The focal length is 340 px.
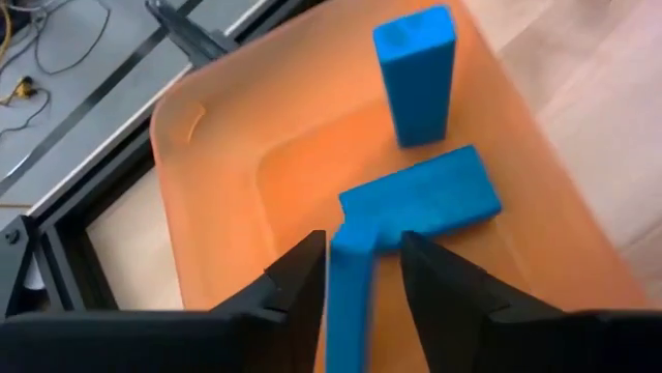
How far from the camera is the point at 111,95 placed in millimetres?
1530

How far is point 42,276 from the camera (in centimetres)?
19.8

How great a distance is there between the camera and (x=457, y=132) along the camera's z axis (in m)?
0.170

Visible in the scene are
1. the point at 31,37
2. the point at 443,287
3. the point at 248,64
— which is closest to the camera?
the point at 443,287

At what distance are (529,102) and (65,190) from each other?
0.902 ft

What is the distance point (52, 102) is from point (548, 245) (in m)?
2.160

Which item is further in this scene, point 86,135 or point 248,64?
point 86,135

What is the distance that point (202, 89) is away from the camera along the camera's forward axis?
5.71 inches

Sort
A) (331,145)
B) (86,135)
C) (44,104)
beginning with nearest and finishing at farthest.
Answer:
1. (331,145)
2. (86,135)
3. (44,104)

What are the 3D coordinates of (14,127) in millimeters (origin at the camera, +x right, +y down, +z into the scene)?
(-1615, -312, 1678)

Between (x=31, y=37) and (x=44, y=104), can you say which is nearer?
(x=44, y=104)

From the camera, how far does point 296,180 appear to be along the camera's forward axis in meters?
0.188

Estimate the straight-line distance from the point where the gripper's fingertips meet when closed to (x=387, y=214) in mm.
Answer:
33

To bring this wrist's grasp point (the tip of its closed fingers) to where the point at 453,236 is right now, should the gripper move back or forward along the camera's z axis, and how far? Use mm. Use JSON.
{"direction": "forward", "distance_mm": 49}

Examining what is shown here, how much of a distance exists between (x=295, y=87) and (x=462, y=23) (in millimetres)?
99

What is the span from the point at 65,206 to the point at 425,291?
230 mm

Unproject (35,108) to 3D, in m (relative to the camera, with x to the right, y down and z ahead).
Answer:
(-1.502, -0.409, 1.667)

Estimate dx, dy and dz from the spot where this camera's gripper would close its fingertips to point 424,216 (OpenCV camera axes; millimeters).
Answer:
(26, -8, 25)

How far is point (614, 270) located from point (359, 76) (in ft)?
0.496

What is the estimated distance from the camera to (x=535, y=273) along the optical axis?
14.6 cm

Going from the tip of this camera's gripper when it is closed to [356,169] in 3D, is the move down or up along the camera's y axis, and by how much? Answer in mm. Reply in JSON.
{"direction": "up", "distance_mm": 30}

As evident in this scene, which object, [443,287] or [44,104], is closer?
[443,287]

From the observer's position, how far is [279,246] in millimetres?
182

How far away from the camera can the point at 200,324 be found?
0.114 feet

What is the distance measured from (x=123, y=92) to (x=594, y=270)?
1.801m

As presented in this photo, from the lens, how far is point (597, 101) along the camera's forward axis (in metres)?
0.155

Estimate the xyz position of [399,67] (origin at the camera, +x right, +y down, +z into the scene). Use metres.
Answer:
(0.021, -0.039, 0.108)
